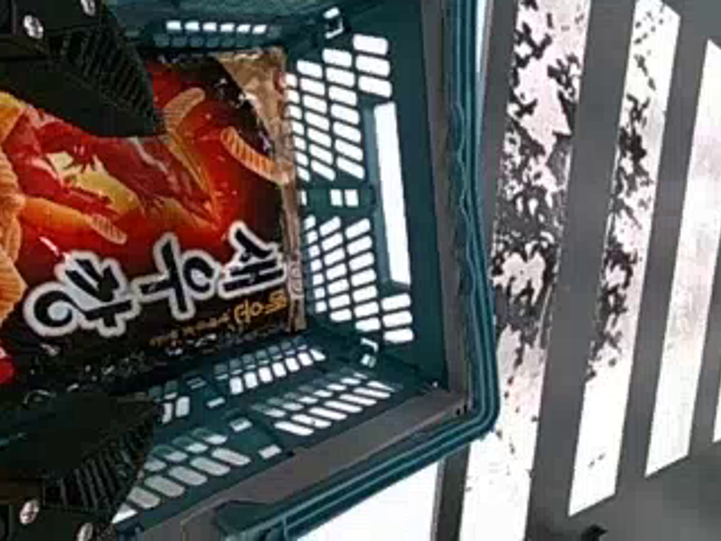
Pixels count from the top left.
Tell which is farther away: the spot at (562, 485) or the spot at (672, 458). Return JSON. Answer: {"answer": "spot at (672, 458)"}
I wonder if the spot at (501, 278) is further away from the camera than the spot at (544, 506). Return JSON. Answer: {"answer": false}
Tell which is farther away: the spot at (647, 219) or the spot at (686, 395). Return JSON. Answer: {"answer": "spot at (686, 395)"}
